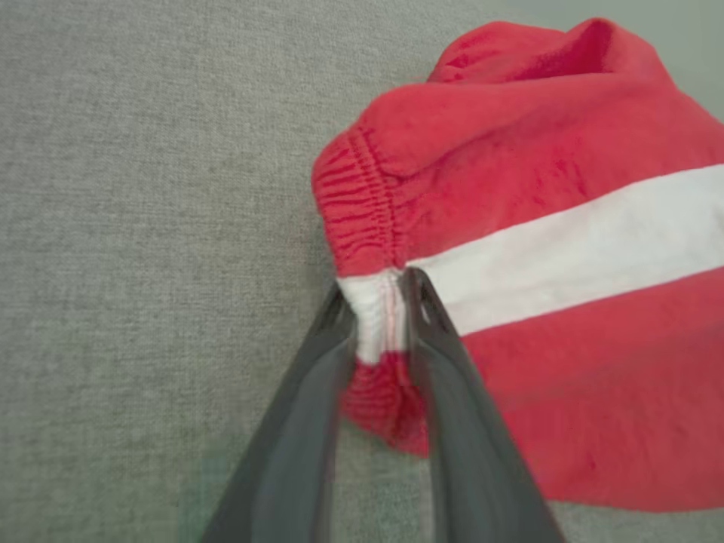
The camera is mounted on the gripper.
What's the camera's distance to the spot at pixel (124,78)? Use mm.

The camera is 134 mm from the spot at pixel (124,78).

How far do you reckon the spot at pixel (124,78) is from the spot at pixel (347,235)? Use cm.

11.3 cm or so.

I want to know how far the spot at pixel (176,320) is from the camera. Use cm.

Around 10.7 cm.

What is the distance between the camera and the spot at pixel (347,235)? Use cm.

Estimated at 9.3 cm.

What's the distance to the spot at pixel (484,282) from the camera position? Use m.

0.114 m, roughly.

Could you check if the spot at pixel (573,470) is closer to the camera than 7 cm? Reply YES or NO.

NO.

